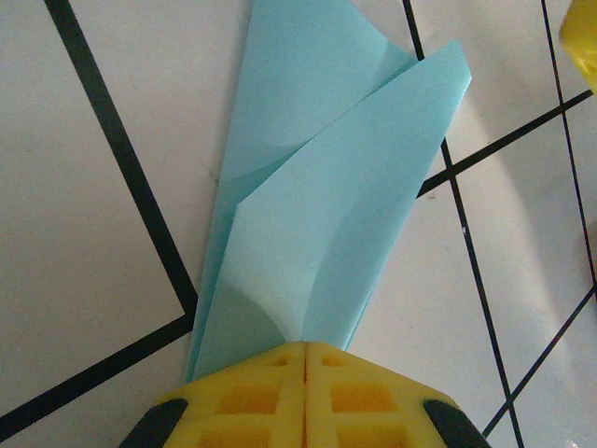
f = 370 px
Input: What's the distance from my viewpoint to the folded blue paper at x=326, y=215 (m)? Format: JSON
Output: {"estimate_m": 0.10}
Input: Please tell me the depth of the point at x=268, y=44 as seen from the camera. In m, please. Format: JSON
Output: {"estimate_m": 0.09}
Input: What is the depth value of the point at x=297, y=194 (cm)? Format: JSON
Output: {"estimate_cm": 9}
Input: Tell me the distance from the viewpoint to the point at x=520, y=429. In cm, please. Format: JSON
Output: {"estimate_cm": 16}
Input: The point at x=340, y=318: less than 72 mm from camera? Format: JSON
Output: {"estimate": false}
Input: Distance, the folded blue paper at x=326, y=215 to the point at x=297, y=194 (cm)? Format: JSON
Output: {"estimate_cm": 1}
